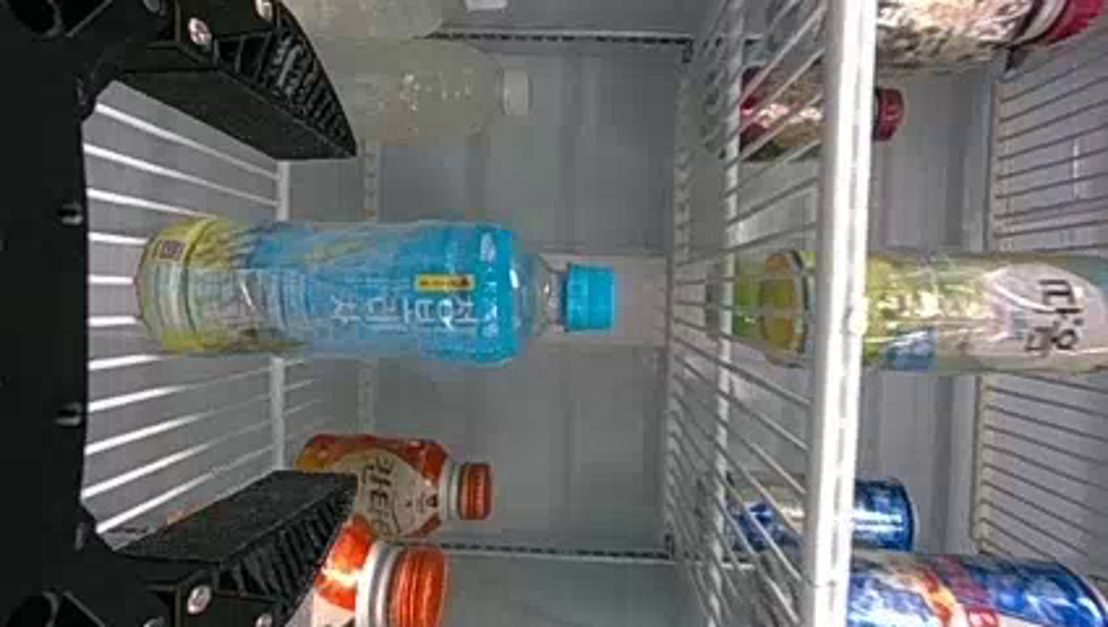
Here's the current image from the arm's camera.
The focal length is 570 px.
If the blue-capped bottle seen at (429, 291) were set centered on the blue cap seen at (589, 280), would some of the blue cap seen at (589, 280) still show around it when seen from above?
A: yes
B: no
B

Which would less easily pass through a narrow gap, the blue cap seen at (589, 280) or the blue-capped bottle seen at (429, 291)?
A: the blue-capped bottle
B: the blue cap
A

